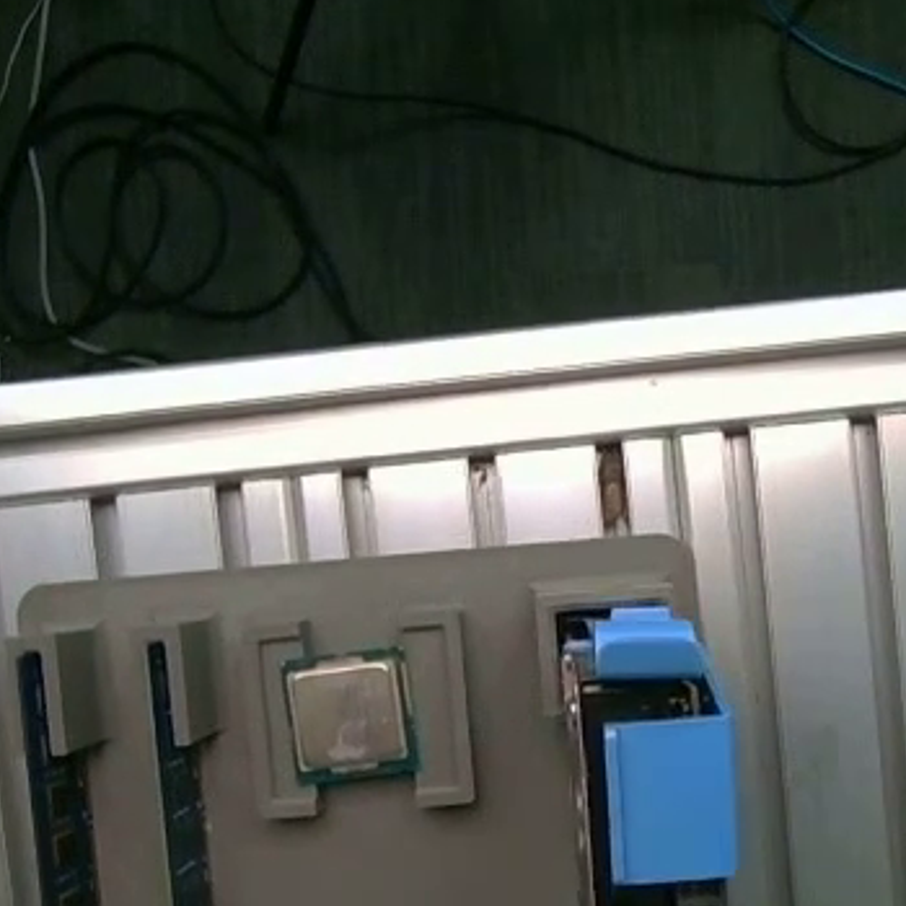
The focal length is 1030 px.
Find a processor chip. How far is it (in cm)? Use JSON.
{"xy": [350, 715], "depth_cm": 30.1}
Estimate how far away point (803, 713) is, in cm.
32.3
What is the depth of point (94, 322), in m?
1.16
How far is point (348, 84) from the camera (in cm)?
113.7
